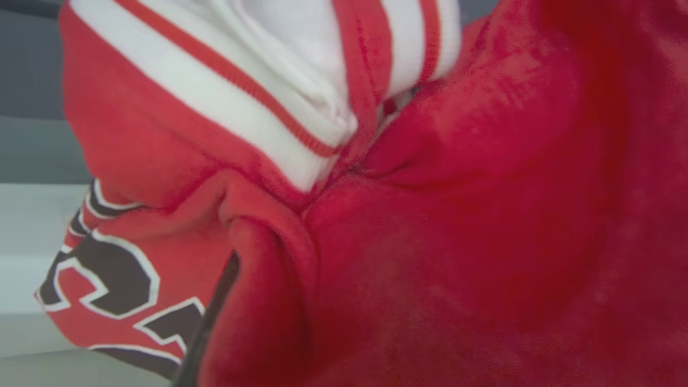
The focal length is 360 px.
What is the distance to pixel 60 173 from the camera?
0.091 m

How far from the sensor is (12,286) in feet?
0.452

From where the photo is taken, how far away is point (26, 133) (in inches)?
3.09

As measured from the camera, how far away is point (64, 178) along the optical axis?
92 millimetres

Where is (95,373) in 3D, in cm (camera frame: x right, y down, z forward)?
(-24.9, 18.2, 35.1)

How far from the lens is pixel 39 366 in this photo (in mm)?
347

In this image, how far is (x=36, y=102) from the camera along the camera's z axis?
80 millimetres

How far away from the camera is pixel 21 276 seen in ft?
0.456

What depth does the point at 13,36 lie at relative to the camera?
8.9 centimetres

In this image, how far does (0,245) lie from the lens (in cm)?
12.7
